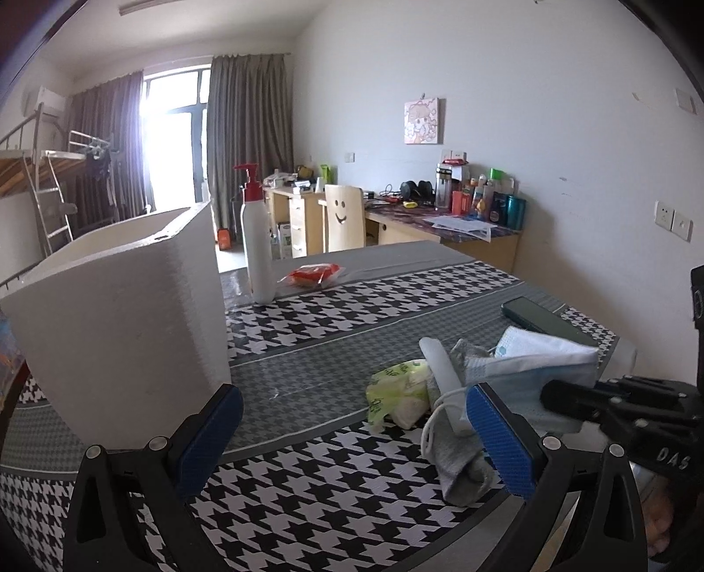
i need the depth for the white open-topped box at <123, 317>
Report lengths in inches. 4.4
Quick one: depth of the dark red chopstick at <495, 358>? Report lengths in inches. No dark red chopstick visible
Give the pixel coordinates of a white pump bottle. <258, 246>
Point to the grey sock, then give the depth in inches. <457, 466>, 5.9 inches
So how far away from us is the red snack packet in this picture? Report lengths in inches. 16.8
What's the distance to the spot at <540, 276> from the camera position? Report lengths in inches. 39.9
